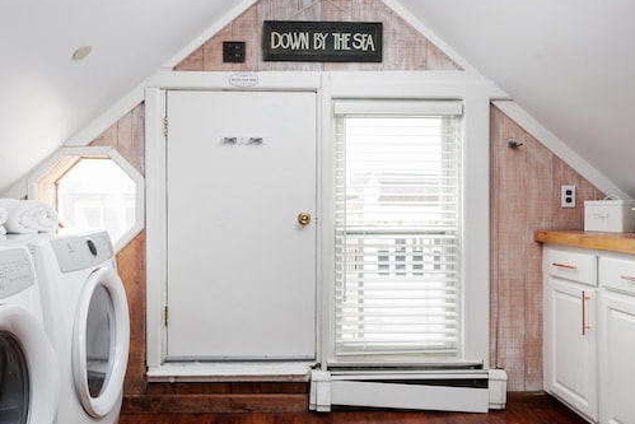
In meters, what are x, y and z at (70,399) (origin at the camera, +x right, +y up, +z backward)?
(-0.78, -0.59, -1.48)

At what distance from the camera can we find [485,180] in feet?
7.94

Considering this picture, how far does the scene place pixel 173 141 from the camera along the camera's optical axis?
2.36 metres

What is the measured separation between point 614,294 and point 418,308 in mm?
847

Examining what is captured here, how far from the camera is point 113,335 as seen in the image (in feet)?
6.10

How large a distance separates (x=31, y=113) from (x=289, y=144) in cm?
112

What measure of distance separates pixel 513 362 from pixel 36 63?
8.08ft

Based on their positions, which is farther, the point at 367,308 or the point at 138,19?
the point at 367,308

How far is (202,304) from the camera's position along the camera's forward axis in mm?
2371

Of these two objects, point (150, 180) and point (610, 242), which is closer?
point (610, 242)

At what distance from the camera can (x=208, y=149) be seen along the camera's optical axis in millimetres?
2379

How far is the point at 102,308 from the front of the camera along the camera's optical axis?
5.94 ft

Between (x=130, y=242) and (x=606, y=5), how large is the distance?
215 centimetres

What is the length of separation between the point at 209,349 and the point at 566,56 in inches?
80.3

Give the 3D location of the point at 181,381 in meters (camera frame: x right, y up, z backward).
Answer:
(-0.66, -0.82, -2.30)

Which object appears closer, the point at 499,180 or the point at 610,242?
the point at 610,242

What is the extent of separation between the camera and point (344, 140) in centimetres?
242

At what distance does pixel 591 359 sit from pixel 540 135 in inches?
43.0

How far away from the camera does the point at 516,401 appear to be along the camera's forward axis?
2.42 metres

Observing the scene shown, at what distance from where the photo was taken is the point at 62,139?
2.28m

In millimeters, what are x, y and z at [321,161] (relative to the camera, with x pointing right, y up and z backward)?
(18, 252, -2405)
